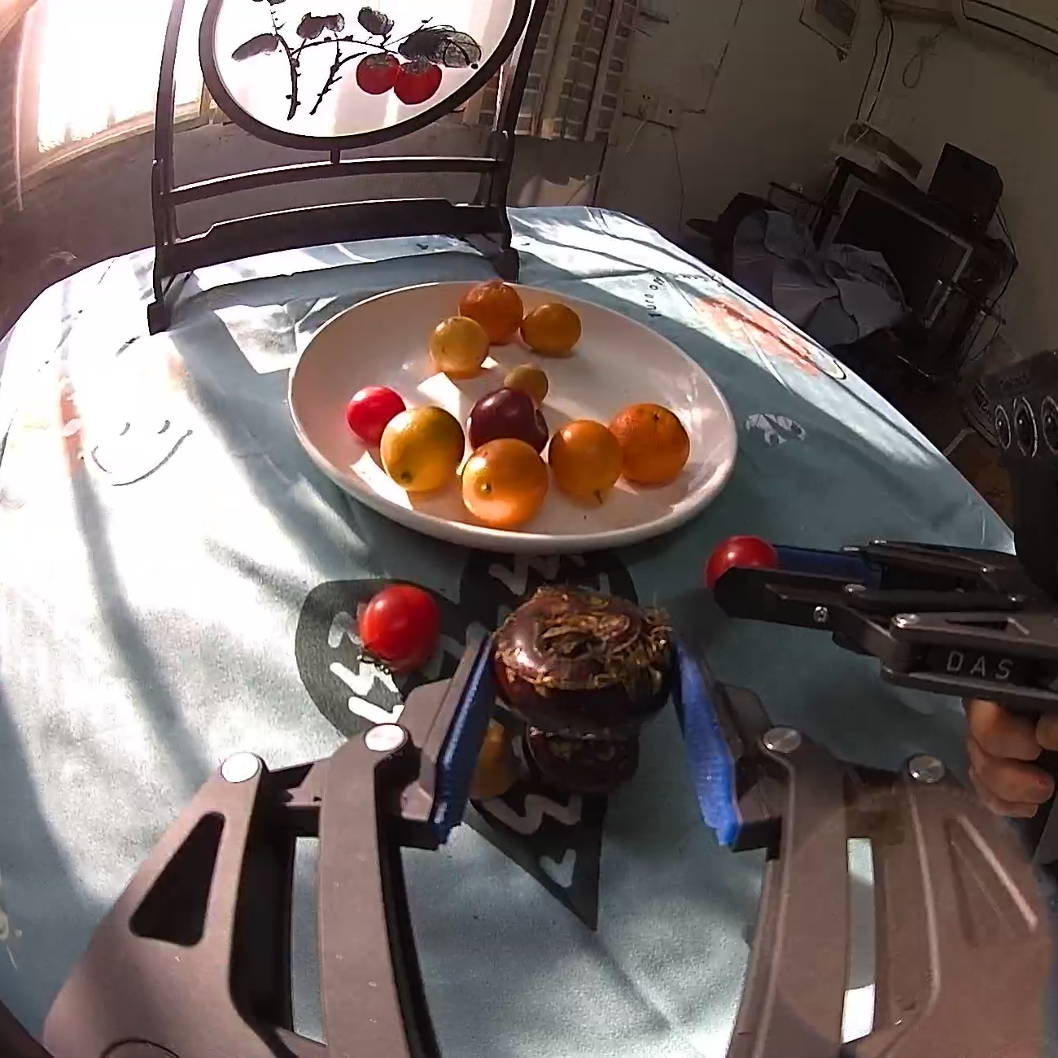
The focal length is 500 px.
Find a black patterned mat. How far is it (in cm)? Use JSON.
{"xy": [557, 863], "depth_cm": 14.1}
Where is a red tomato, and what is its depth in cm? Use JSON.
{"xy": [399, 624], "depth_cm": 16.7}
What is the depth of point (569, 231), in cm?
59.3
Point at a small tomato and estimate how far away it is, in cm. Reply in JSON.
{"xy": [374, 413], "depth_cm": 23.2}
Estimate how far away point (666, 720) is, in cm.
18.9
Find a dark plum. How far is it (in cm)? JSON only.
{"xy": [506, 417], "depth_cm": 23.1}
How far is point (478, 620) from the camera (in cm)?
19.8
